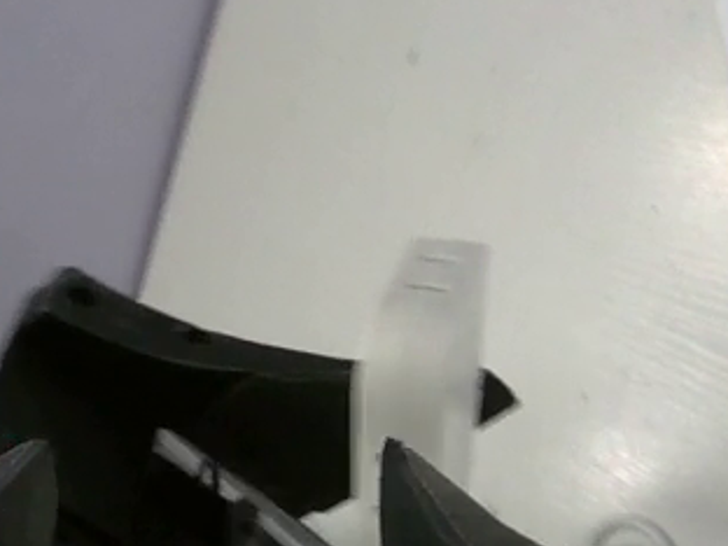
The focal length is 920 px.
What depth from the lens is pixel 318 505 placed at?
257mm

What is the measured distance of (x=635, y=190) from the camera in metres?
0.483

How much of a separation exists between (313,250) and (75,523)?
1.435 ft

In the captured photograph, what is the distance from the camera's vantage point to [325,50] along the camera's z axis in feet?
2.148

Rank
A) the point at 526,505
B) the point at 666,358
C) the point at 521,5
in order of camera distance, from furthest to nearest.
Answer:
the point at 521,5 → the point at 526,505 → the point at 666,358

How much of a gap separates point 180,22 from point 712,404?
0.498 m

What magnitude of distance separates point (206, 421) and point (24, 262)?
1.694 ft

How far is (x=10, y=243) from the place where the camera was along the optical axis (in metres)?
0.690

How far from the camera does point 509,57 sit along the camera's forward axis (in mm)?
546

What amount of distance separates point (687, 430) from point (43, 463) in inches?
14.83

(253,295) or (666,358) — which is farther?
(253,295)

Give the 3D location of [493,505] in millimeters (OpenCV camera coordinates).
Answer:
(71, 130, 514)

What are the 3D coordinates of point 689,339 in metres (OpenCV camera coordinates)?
(0.152, 0.033, 0.454)

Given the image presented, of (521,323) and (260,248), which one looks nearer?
(521,323)

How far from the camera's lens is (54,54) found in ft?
2.201

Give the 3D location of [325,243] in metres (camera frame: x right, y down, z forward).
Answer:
(-0.028, -0.019, 0.632)

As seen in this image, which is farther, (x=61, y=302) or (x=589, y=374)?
(x=589, y=374)

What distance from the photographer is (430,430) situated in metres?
0.201

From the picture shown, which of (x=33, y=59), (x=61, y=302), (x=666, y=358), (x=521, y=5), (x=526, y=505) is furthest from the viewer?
(x=33, y=59)

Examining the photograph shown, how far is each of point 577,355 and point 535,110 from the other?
138 millimetres

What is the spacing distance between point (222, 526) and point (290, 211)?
430 mm

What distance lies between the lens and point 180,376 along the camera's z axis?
233 millimetres

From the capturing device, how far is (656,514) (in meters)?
0.453
